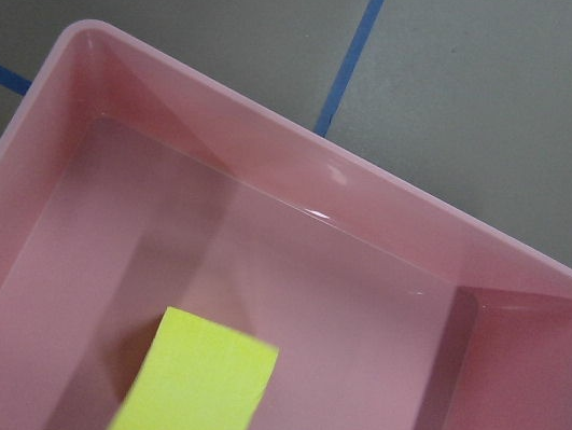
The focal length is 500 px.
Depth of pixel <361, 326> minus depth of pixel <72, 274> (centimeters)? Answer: 5.5
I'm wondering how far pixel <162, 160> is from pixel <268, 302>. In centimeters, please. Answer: 11.2
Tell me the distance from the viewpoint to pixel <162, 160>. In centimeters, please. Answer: 30.8
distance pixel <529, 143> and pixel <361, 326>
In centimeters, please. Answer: 20.8
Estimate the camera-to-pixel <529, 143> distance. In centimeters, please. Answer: 40.7
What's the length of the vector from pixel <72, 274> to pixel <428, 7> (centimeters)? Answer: 32.1
